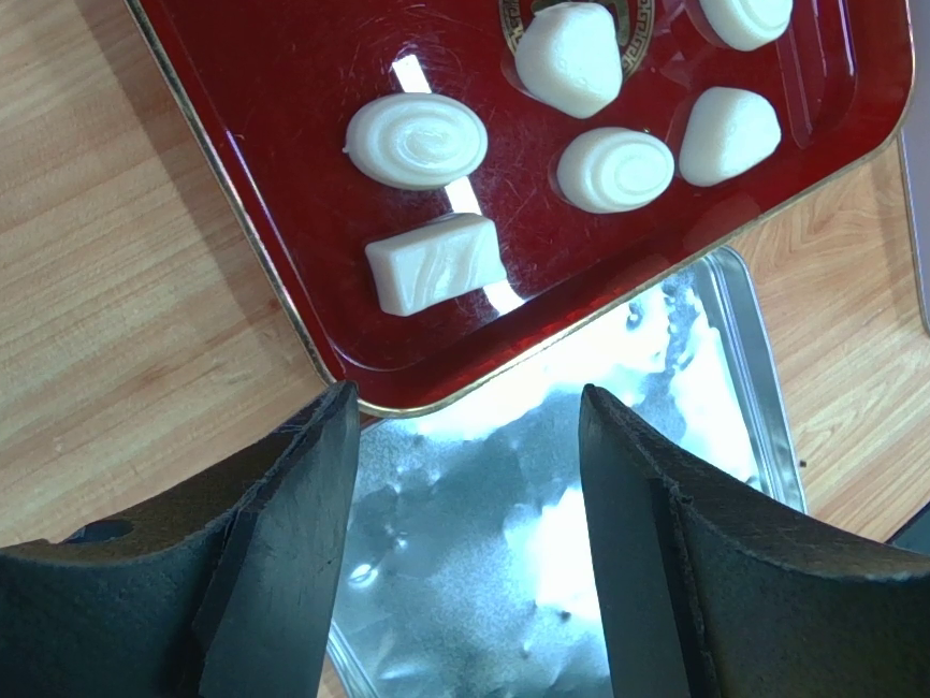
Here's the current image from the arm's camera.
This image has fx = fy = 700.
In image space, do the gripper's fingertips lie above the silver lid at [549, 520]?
Yes.
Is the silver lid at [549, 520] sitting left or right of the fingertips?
Easy: right.
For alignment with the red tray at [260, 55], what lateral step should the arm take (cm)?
Close to 5.4 cm to the left.
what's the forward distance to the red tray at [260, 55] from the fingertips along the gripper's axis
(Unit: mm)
Looks like 84 mm.
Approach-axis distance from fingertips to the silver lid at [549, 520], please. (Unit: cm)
Approximately 2.3 cm.
